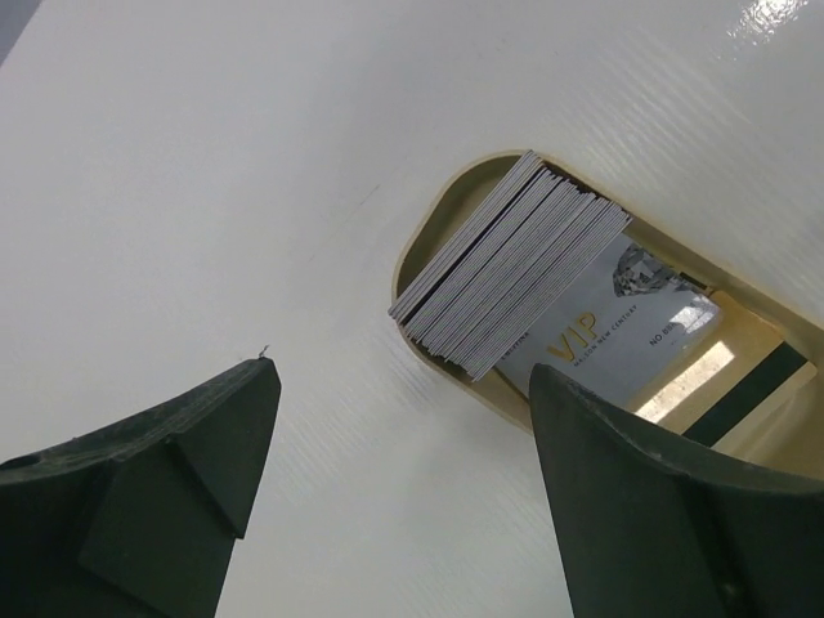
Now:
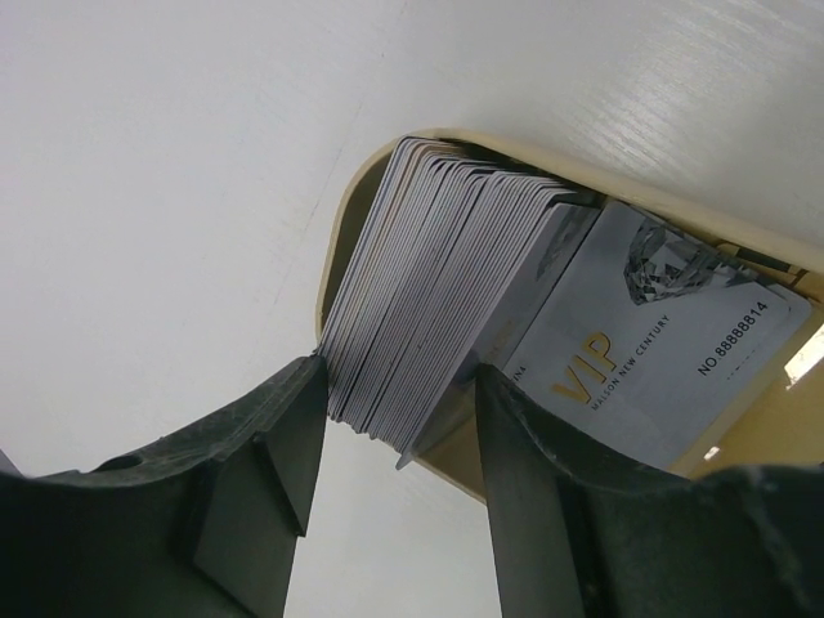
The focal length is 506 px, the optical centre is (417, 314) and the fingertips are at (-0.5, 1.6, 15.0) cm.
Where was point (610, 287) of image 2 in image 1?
[602, 283]
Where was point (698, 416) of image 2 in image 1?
[645, 373]
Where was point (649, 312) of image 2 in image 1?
[625, 302]
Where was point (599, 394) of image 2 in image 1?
[580, 355]
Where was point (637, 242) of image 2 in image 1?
[625, 257]
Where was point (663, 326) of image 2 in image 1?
[632, 312]
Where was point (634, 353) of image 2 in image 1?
[610, 328]
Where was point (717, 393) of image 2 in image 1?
[658, 358]
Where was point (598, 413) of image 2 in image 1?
[577, 369]
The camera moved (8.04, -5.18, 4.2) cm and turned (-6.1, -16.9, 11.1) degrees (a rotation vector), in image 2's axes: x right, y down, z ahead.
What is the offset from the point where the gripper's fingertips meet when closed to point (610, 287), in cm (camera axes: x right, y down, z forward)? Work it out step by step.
Same point in image 1: (602, 283)
Lens distortion: small
Corrected for the turn = (602, 283) rotated by (6.1, 16.9, -11.1) degrees = (785, 160)
Parallax in x = 785 - 610 = 175 px
Pixels from centre = 785 - 417 = 368 px
Depth = (focal length * move right - pixels from centre * move ahead) / parallax = (506 * 8.04 - 368 * 4.2) / 175 = (4068.24 - 1545.6) / 175 = 2522.64 / 175 = 14.4 cm
Right of the camera = (x - centre x) * depth / focal length = (610 - 417) * 14.4 / 506 = 5.5 cm
Down from the camera = (y - centre y) * depth / focal length = (287 - 314) * 14.4 / 506 = -0.8 cm
From the fingertips = (right, down, depth) - fingertips = (5.5, -0.8, 14.4) - (-0.5, 1.6, 15.0) = (6.0, -2.4, -0.6) cm
If I closed now, would that point be between the fingertips? no
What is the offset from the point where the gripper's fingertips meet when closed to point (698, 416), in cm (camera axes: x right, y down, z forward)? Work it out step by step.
Same point in image 1: (645, 373)
Lens distortion: small
Corrected for the turn = (645, 373) rotated by (6.1, 16.9, -11.1) degrees = (861, 255)
Parallax in x = 861 - 698 = 163 px
Pixels from centre = 861 - 417 = 444 px
Depth = (focal length * move right - pixels from centre * move ahead) / parallax = (506 * 8.04 - 444 * 4.2) / 163 = (4068.24 - 1864.8) / 163 = 2203.44 / 163 = 13.5 cm
Right of the camera = (x - centre x) * depth / focal length = (698 - 417) * 13.5 / 506 = 7.5 cm
Down from the camera = (y - centre y) * depth / focal length = (416 - 314) * 13.5 / 506 = 2.7 cm
From the fingertips = (right, down, depth) - fingertips = (7.5, 2.7, 13.5) - (-0.5, 1.6, 15.0) = (8.0, 1.1, -1.5) cm
If I closed now, would that point be between the fingertips? no
